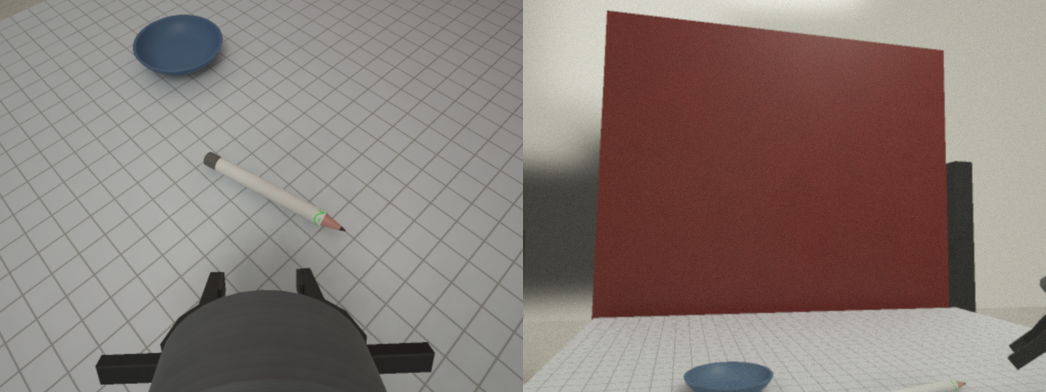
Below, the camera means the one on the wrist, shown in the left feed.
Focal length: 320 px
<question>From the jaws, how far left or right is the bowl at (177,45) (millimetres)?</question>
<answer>Left 79 millimetres</answer>
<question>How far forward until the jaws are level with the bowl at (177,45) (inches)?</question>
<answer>Approximately 8.8 inches</answer>
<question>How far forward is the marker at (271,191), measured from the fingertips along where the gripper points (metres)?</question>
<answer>Approximately 0.083 metres</answer>
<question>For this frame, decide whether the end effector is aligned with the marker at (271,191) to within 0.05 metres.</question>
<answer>Yes</answer>
